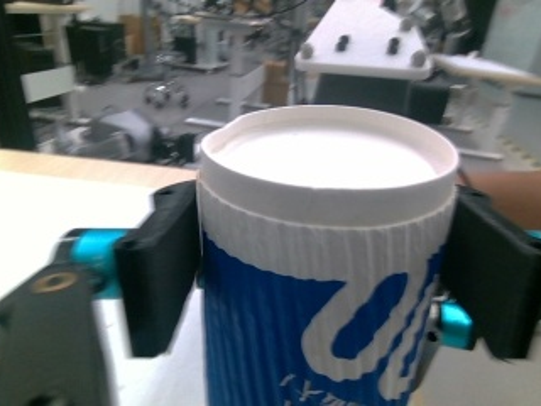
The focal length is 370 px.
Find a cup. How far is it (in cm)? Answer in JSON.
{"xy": [322, 278], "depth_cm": 7.1}
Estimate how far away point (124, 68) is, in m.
4.196
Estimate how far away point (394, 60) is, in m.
0.145
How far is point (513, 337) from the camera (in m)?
0.073
